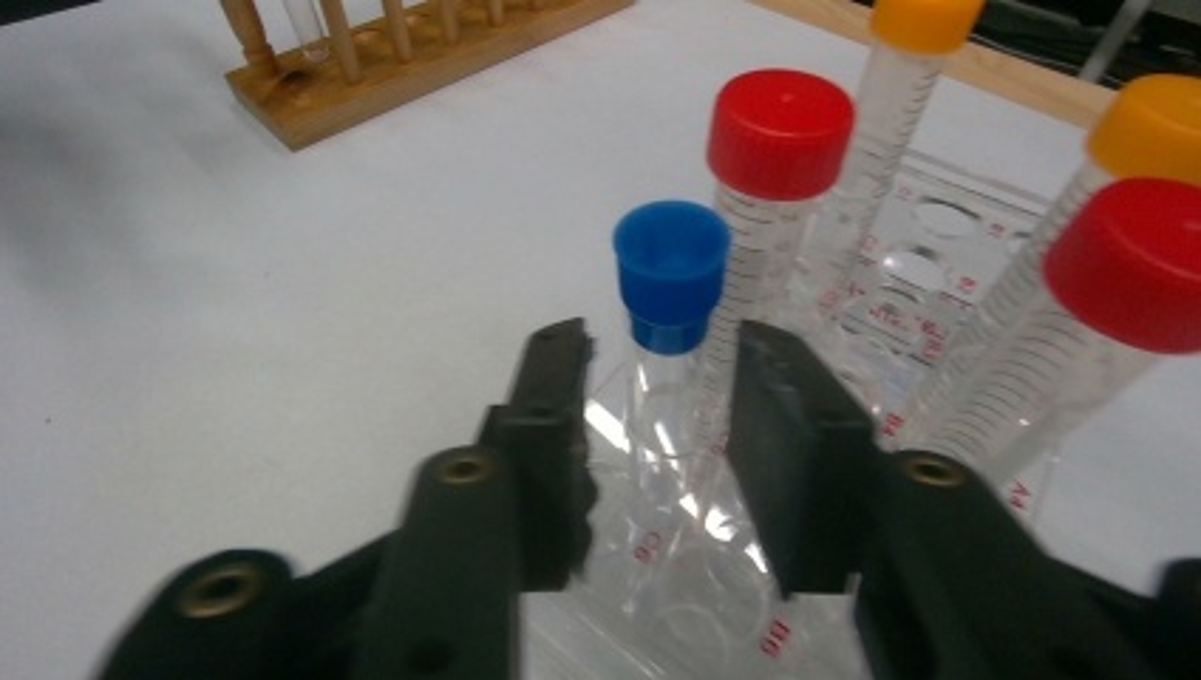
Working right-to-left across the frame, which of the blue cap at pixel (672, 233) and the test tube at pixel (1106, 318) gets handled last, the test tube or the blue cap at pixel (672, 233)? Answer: The blue cap.
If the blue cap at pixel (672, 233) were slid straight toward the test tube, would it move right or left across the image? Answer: Right.
